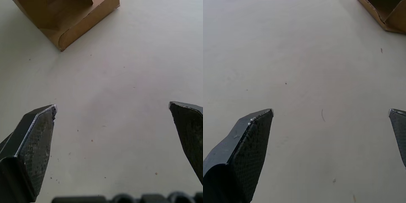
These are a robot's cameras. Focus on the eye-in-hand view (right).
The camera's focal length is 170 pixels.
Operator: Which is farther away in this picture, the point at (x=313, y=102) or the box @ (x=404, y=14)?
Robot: box @ (x=404, y=14)
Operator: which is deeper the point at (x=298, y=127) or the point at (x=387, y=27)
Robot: point at (x=387, y=27)
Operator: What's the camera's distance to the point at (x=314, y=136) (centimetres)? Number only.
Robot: 11.6
